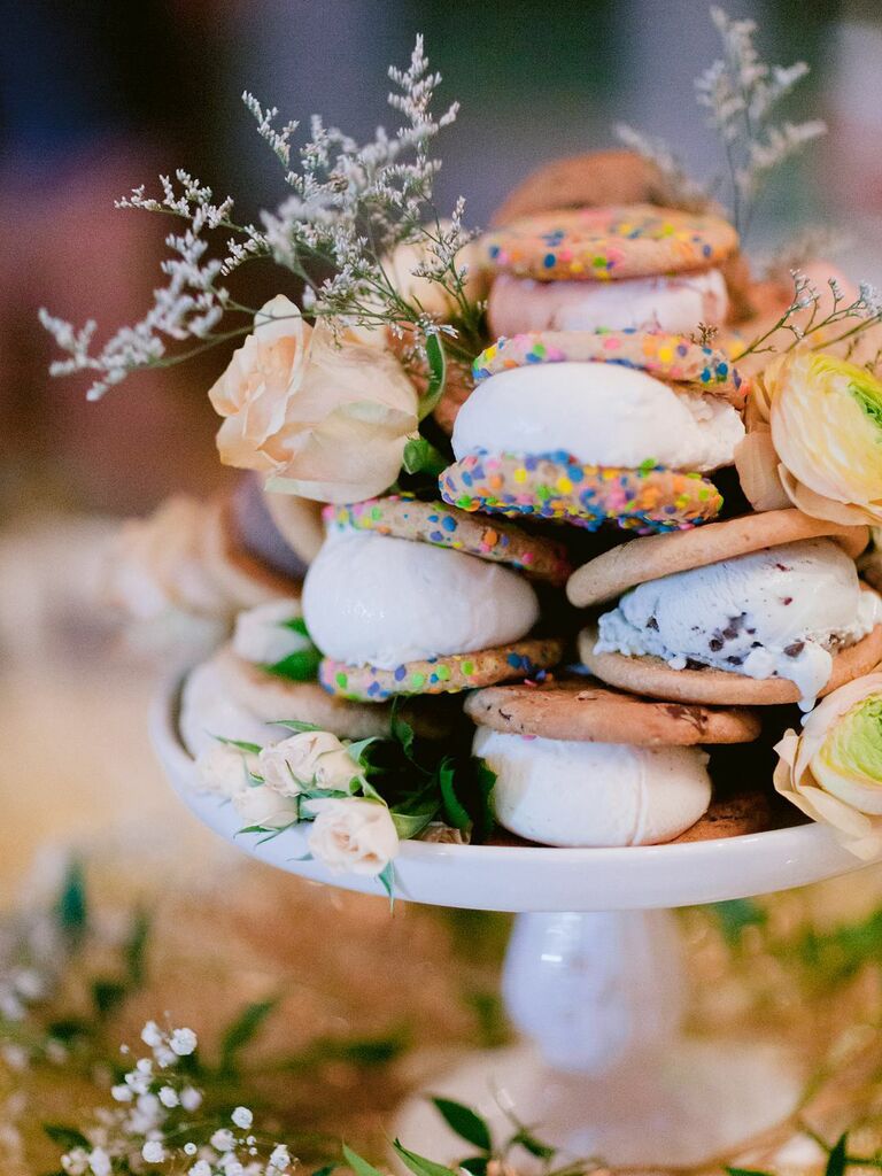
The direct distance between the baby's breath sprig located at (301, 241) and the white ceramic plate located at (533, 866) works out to 0.181m.
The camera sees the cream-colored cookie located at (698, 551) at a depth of 0.400m.
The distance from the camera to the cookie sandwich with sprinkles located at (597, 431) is 0.382m.
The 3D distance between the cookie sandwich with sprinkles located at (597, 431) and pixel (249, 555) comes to 0.211m.
